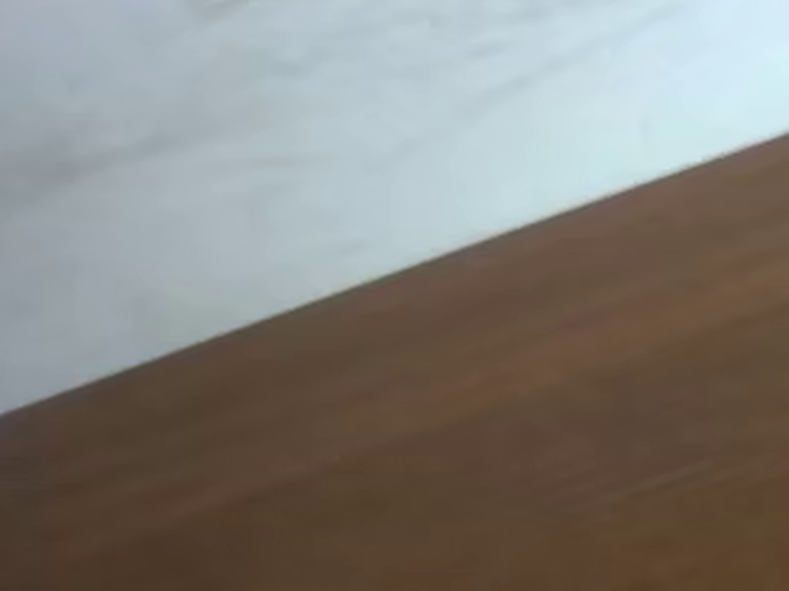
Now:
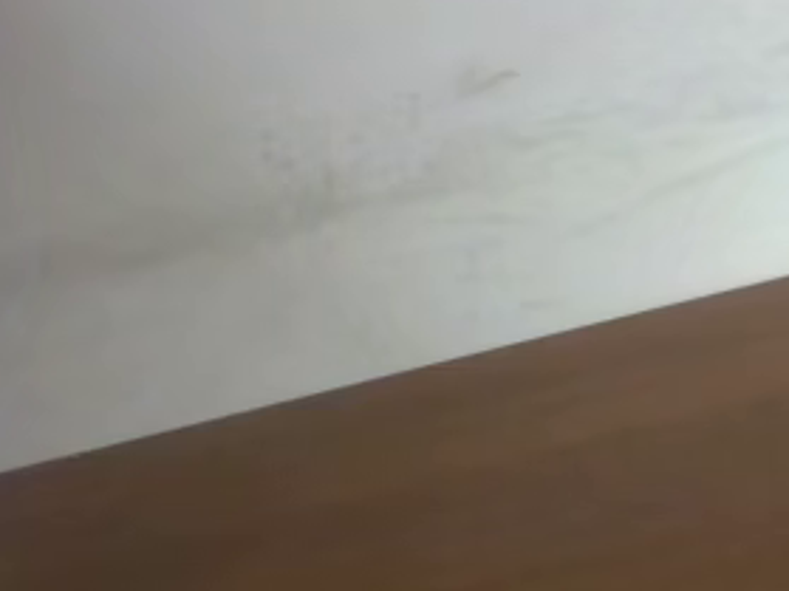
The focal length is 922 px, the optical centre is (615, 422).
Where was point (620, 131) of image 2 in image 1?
[415, 42]
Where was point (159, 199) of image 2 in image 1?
out of view
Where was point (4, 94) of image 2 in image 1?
out of view
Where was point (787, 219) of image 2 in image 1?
[620, 124]
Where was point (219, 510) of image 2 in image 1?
[11, 545]
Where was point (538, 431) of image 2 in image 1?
[365, 418]
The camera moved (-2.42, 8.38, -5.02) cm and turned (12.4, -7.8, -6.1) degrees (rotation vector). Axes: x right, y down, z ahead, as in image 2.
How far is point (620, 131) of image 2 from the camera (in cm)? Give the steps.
Match in image 1: (415, 42)
Lens distortion: small
Without the rotation = (415, 42) rotated by (-12.4, 7.8, 6.1) degrees = (580, 253)
Disparity in y = 253 − 131 = 122 px
Pixels from centre = 253 − 422 = -169 px
Depth = (focal length × move down − pixels from centre × move ahead) / disparity = (922 × 8.38 − (-169) × (-5.02)) / 122 = (7726.36 − 848.38) / 122 = 6877.98 / 122 = 56.4 cm
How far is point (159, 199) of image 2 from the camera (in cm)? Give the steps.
Match in image 1: out of view, so can't triangulate
Estimated depth ≈ 57.3 cm
